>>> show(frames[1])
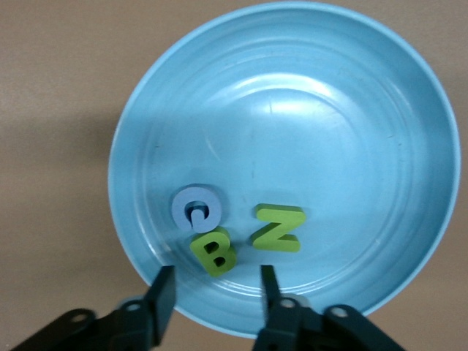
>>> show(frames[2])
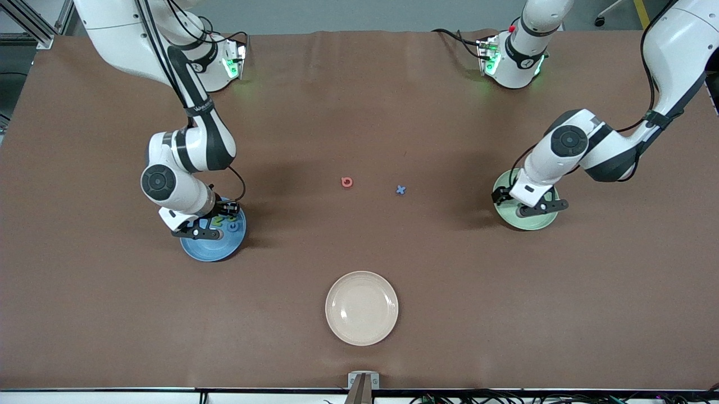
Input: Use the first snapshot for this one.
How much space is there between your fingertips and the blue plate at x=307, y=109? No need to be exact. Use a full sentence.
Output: The gap from the gripper tips to the blue plate at x=307, y=109 is around 113 mm.
